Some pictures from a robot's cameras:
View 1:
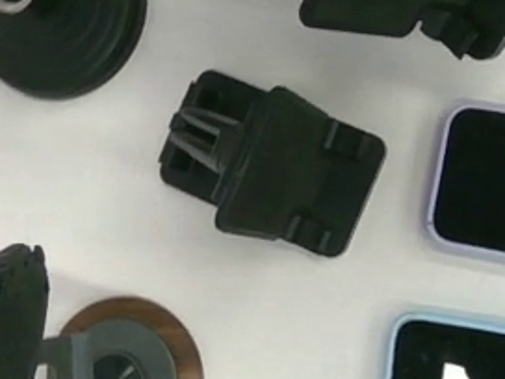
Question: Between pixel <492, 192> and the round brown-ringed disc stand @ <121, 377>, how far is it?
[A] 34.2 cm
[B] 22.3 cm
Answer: [B] 22.3 cm

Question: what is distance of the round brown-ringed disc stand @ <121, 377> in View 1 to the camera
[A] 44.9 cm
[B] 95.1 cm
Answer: [A] 44.9 cm

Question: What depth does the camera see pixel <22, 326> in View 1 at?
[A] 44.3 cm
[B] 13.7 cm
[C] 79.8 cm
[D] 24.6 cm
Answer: [B] 13.7 cm

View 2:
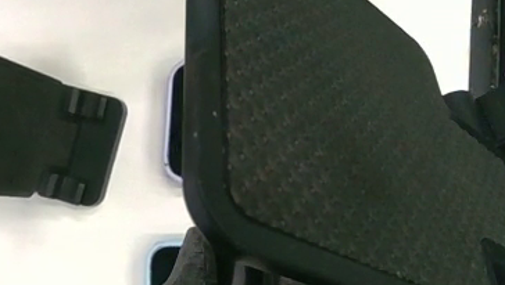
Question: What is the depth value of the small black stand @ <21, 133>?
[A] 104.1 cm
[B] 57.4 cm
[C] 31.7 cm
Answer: [C] 31.7 cm

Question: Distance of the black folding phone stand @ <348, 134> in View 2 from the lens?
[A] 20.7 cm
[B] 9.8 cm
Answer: [B] 9.8 cm

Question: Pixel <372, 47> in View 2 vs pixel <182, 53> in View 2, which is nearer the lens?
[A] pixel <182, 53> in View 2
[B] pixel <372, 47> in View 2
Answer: [B] pixel <372, 47> in View 2

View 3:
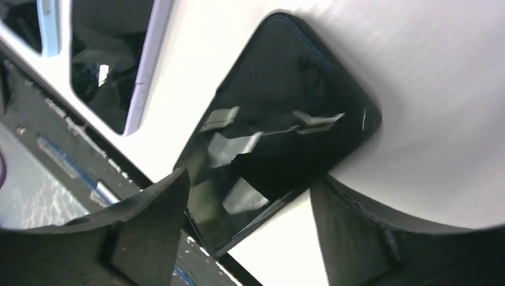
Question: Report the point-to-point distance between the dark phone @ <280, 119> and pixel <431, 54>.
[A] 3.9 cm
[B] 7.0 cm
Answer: [B] 7.0 cm

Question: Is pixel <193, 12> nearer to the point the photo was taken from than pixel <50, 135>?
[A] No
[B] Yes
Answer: [B] Yes

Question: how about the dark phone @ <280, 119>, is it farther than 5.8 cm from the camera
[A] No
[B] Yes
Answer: [B] Yes

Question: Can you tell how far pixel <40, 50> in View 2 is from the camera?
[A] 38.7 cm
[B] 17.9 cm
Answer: [A] 38.7 cm

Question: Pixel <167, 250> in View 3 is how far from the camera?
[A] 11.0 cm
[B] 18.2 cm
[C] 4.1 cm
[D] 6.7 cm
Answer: [A] 11.0 cm

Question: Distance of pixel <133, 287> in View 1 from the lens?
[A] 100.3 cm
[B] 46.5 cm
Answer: [B] 46.5 cm

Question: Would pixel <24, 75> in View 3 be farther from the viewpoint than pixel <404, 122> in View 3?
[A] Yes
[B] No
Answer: [A] Yes

